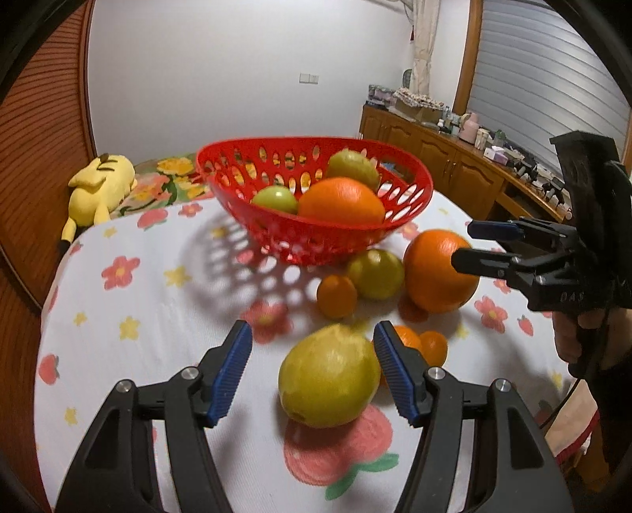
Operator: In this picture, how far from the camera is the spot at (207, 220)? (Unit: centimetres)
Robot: Approximately 29.0 centimetres
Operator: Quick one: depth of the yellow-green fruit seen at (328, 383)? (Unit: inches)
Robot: Approximately 4.5 inches
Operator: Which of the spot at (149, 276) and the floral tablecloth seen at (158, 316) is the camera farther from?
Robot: The spot at (149, 276)
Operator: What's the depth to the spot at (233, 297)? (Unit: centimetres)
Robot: Approximately 21.0 centimetres
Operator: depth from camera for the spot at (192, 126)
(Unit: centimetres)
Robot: Approximately 153.1 centimetres
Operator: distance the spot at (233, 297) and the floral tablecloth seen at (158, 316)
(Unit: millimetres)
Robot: Approximately 74 millimetres
